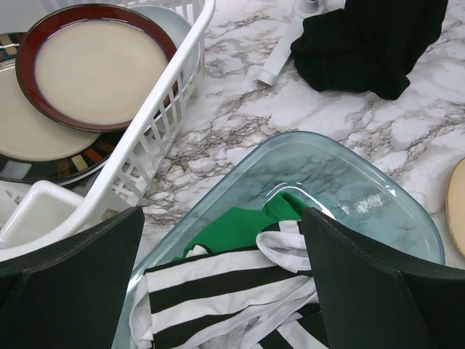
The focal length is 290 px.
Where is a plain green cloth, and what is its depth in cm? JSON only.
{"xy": [235, 230], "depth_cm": 32.7}
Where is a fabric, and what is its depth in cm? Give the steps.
Pixel: (362, 47)
Edges: (291, 49), (425, 49)
Apparent size = 425 − 291 = 134 px
Real size ≈ 19.0 cm
Distance = focal length × real size / apparent size = 290 × 19.0 / 134 = 41.1 cm
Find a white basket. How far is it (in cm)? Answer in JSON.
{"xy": [123, 181], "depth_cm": 30.5}
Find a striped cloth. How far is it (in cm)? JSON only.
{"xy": [233, 298], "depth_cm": 27.6}
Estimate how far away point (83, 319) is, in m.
0.092
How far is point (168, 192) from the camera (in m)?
0.413
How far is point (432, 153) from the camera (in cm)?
43.8
